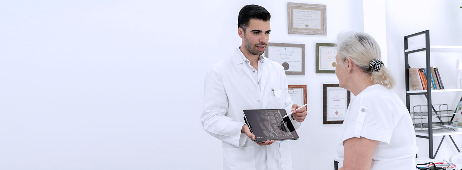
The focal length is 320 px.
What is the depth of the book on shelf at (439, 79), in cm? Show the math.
Opposite edges: (435, 67), (442, 89)
True span ≈ 21.9 cm
Apparent span = √((442 - 435)² + (89 - 67)²) = 23 px
Distance = focal length × true span / apparent span = 320 × 21.9 / 23 = 304.7 cm
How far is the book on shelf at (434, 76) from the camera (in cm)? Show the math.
Opposite edges: (430, 66), (438, 89)
True span ≈ 23.1 cm
Apparent span = √((438 - 430)² + (89 - 66)²) = 24 px
Distance = focal length × true span / apparent span = 320 × 23.1 / 24 = 308.0 cm
